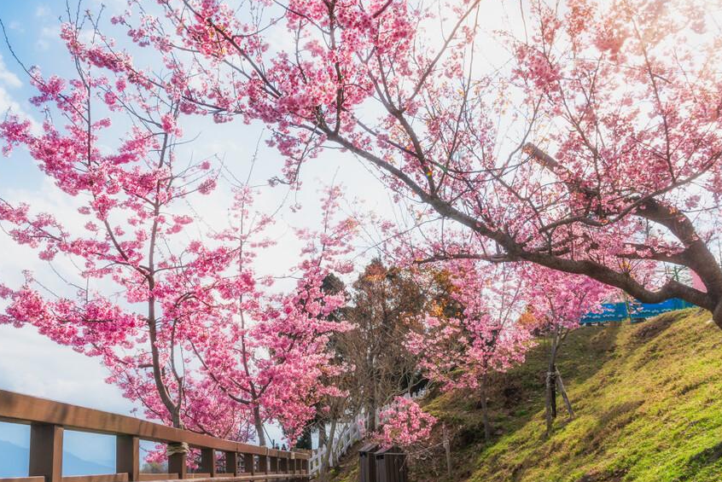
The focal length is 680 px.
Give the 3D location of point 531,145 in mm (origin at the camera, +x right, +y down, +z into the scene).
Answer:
(2088, -1172, 8676)

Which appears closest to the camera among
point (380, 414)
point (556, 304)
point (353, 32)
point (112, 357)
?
point (353, 32)

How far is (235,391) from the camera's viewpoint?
14.4 metres

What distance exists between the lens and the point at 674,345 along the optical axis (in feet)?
55.5

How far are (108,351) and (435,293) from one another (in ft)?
56.8

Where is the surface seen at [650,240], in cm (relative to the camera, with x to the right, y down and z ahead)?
(410, 0, 1005)

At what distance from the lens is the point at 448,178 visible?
8.20 metres

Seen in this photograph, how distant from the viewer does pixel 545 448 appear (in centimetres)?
1462

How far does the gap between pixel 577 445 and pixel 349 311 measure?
17704 mm

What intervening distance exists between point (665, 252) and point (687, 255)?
25cm

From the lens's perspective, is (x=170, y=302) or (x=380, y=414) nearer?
(x=170, y=302)

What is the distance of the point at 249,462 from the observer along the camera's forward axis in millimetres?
8007

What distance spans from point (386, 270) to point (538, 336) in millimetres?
19937

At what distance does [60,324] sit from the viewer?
9.25m

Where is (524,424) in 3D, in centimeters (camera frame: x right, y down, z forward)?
(482, 546, 2038)

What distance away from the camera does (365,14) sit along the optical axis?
7.17 m

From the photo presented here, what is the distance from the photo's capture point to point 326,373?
2665 cm

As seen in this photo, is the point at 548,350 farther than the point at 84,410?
Yes

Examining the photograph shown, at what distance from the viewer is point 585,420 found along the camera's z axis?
14356 millimetres

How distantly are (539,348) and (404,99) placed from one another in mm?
21340

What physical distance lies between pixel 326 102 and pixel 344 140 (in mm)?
427

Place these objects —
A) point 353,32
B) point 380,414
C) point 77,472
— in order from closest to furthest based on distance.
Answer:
point 77,472 → point 353,32 → point 380,414

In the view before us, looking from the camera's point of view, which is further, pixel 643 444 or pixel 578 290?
pixel 578 290
